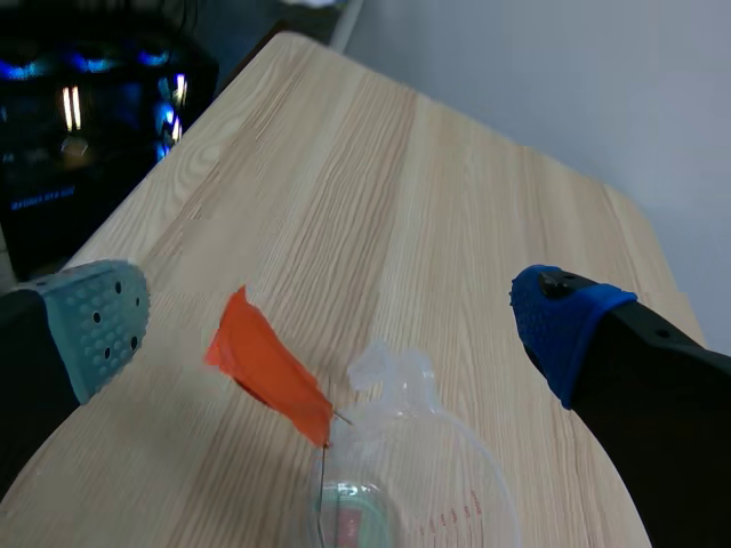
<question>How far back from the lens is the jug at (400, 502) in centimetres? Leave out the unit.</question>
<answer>26.2</answer>
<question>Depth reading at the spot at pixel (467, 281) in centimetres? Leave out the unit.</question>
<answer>42.2</answer>
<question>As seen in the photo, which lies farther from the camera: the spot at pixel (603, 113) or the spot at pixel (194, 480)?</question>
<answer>spot at pixel (603, 113)</answer>
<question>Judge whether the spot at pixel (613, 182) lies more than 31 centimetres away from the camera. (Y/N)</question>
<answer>Y.</answer>
